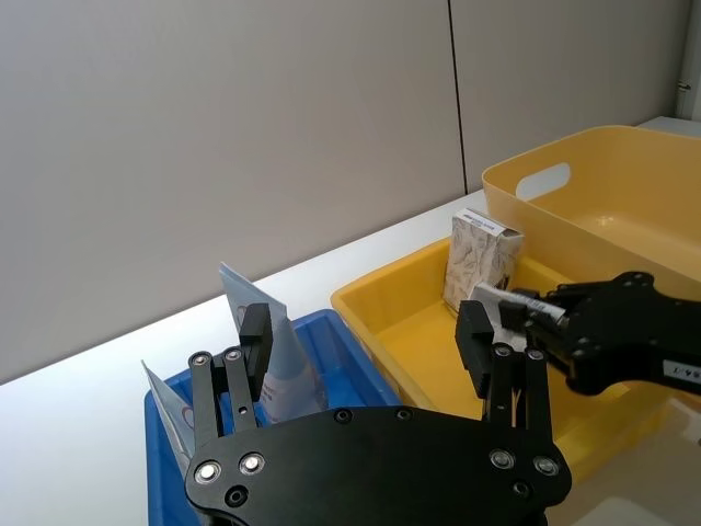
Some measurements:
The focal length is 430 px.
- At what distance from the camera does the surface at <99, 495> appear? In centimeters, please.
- Somewhere near 36.0 centimetres.
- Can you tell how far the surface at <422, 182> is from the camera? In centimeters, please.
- Roughly 67.2 centimetres.
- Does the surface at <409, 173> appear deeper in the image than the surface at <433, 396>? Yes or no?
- yes
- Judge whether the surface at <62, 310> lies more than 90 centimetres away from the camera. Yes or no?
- no
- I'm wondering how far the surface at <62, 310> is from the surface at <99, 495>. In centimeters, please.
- About 24.2 centimetres, straight-line.
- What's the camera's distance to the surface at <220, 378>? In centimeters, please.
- Depth: 15.2 centimetres.
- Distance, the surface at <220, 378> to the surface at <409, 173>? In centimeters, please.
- I get 54.9 centimetres.
